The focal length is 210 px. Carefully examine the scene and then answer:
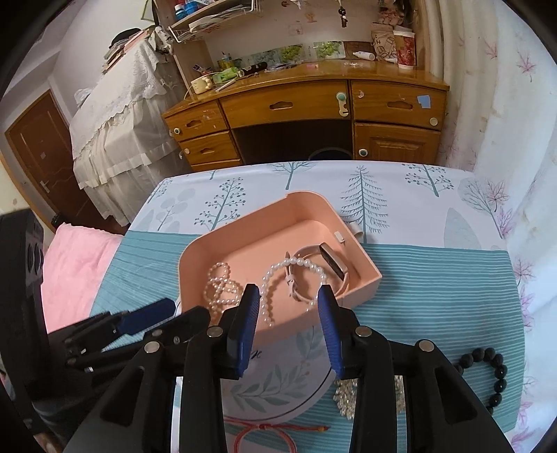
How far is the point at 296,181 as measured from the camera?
1.051ft

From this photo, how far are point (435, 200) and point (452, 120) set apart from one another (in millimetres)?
543

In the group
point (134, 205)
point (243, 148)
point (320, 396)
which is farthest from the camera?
point (134, 205)

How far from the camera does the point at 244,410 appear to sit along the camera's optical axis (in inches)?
5.97

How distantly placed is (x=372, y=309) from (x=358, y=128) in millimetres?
678

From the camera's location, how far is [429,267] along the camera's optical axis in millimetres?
195

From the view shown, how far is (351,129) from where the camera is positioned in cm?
67.1

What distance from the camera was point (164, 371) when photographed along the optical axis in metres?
0.055

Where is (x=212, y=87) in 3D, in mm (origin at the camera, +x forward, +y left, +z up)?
(778, 357, 722)

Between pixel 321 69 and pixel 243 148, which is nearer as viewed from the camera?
pixel 321 69

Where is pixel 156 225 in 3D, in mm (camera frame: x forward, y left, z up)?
(344, 245, 27)

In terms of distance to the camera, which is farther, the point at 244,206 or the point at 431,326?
the point at 244,206

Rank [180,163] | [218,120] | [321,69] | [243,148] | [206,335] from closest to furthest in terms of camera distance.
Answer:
[206,335], [321,69], [218,120], [243,148], [180,163]

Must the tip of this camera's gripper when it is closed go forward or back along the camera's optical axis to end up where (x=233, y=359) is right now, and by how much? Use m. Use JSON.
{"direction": "back", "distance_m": 0.066}

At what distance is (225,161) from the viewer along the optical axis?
37.03 inches

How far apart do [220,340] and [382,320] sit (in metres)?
0.163

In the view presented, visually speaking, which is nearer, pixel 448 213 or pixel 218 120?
pixel 448 213

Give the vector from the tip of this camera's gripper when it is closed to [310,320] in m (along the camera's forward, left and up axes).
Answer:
(0.044, -0.018, -0.032)

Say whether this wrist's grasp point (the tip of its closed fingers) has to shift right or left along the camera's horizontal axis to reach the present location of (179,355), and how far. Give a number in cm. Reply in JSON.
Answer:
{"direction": "left", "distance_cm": 4.1}

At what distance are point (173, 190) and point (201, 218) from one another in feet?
0.492

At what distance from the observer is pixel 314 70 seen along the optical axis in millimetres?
590

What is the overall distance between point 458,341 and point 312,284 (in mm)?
169

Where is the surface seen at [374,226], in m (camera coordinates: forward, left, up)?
(0.242, -0.104, 0.016)

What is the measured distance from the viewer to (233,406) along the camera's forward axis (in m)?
0.155

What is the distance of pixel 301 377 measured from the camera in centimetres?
16.4

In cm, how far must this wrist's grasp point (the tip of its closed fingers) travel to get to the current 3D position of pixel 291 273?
8.4

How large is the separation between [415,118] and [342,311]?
2.470ft
